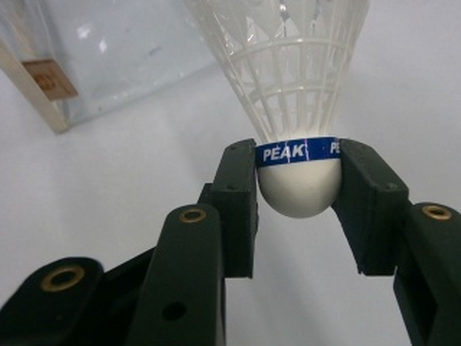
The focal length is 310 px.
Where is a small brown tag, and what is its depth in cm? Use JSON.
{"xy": [48, 81], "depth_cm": 19.6}
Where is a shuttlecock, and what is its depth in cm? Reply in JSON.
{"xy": [294, 108], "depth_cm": 9.8}
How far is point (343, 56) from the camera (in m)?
0.10
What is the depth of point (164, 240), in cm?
6.5
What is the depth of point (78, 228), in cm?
20.3
